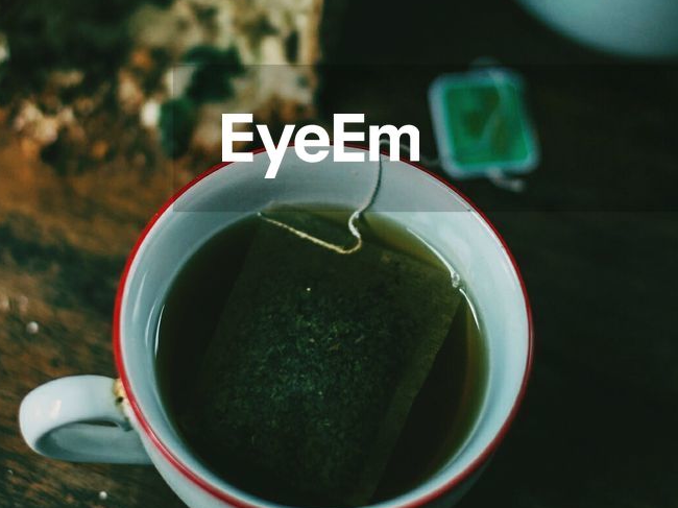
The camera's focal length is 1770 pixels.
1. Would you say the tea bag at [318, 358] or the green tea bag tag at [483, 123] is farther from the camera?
The green tea bag tag
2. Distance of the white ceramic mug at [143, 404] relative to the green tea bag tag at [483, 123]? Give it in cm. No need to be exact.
13 centimeters
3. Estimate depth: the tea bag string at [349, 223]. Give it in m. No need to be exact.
0.40 meters
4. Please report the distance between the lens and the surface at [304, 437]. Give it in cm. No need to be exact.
37 centimeters
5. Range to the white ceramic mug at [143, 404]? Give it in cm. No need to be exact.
35 centimeters
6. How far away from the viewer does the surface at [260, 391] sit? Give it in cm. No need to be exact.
38 centimeters
